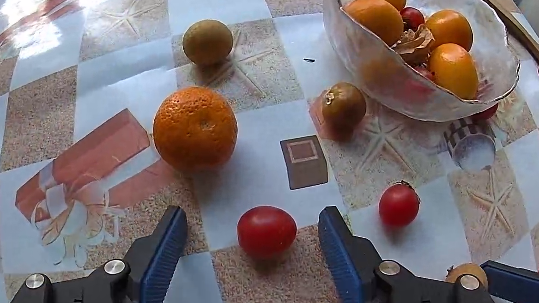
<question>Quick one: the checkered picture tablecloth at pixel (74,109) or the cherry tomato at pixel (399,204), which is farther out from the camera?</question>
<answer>checkered picture tablecloth</answer>
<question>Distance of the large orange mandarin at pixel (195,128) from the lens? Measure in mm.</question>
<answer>109</answer>
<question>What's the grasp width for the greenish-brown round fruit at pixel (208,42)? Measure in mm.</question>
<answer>28</answer>
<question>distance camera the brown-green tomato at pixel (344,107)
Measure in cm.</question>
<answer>12.9</answer>
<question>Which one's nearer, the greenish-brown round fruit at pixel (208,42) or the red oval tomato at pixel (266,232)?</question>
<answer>red oval tomato</answer>
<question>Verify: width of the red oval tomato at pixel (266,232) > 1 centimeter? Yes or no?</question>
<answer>yes</answer>
